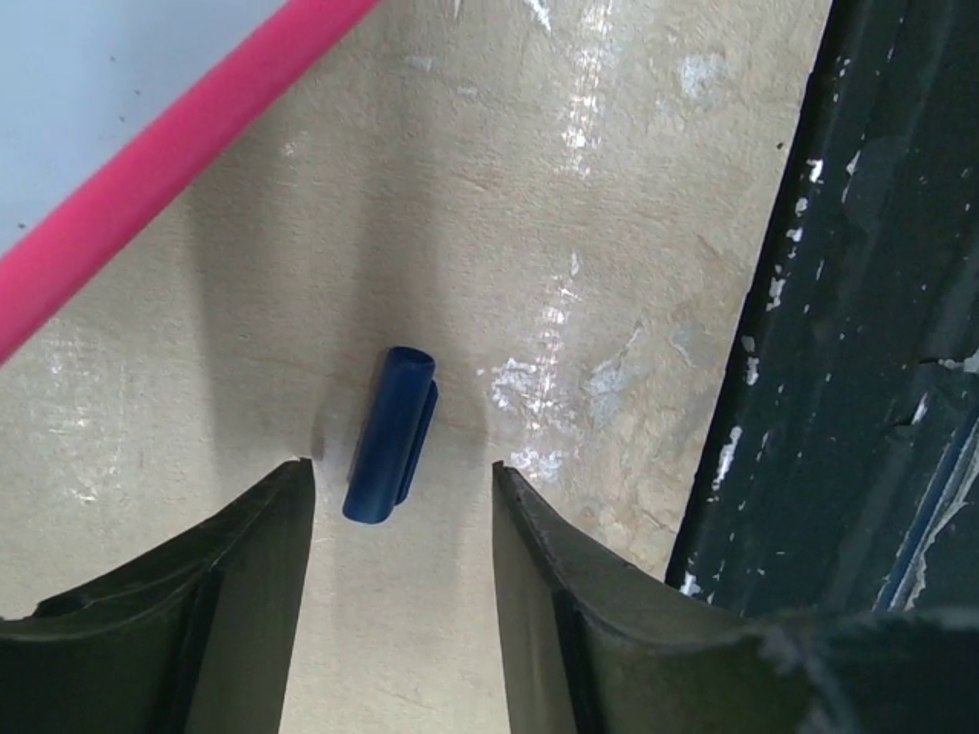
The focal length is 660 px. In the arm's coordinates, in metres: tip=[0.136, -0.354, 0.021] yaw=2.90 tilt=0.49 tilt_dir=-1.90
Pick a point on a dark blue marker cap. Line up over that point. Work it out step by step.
Dark blue marker cap: pixel (403, 405)
Spot straight below the gripper: (398, 474)
Gap right in the picture ≈ 0.001 m
Gap up in the picture ≈ 0.017 m
Picture right, in the arm's axes = (cos(yaw), sin(yaw)) = (cos(2.90), sin(2.90)) = (-0.971, 0.239)
Picture up, in the arm's axes = (-sin(yaw), cos(yaw)) = (-0.239, -0.971)
Move = gap right × picture right + gap up × picture up = 0.001 × (-0.971, 0.239) + 0.017 × (-0.239, -0.971) = (-0.005, -0.016) m
Target = tip + move = (0.136, -0.354) + (-0.005, -0.016) = (0.131, -0.370) m
Length of the move = √((-0.005)² + (-0.016)²) = 0.017 m
Already lined up (within 0.02 m)? 0.017 < 0.02, so yes
